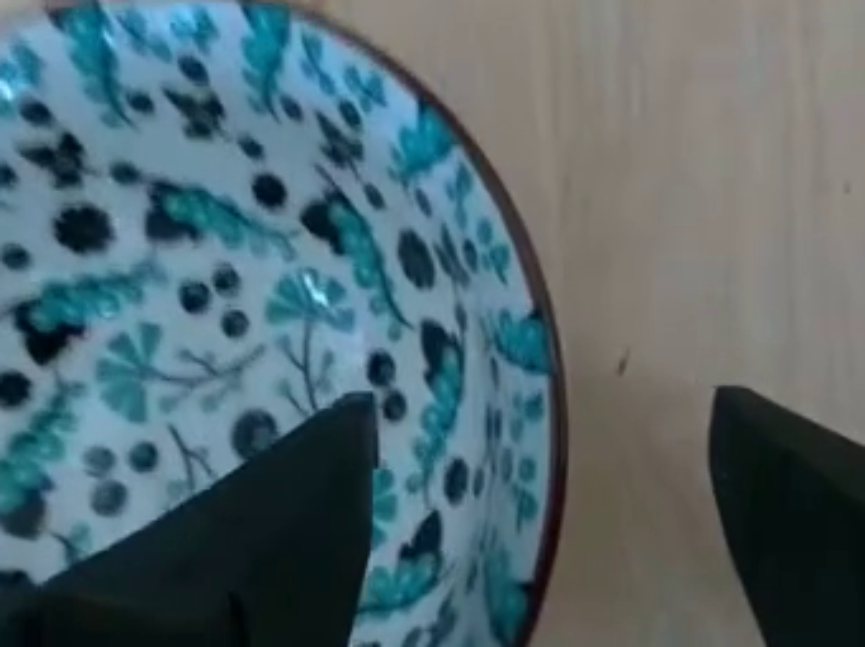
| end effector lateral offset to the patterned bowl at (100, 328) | left by 74 millimeters |
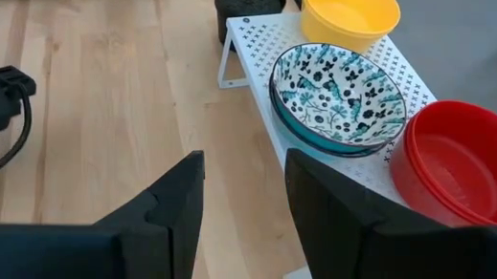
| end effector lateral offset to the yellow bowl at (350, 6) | right by 181 millimeters |
